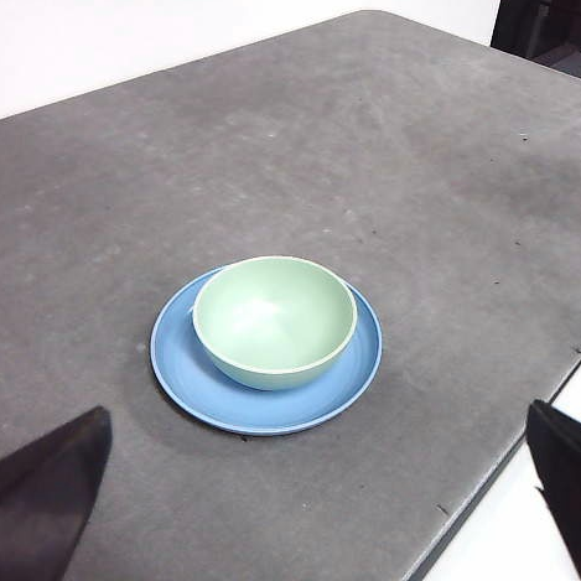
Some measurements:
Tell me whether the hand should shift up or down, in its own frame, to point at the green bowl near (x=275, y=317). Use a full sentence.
In the tool frame, the vertical direction toward the green bowl near (x=275, y=317) is down.

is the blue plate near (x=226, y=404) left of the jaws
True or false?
True.

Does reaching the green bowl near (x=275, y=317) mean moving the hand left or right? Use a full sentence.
The side of the gripper that the green bowl near (x=275, y=317) is on is the left.

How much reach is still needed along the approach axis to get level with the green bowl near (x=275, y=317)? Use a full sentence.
In the gripper's forward direction, the gap from the tips to the green bowl near (x=275, y=317) measures 37.6 cm.

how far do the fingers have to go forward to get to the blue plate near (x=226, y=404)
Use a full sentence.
Looking down the gripper's axis, the fingertips are behind the blue plate near (x=226, y=404) by 29.1 cm.

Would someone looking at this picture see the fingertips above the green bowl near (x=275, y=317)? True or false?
False.

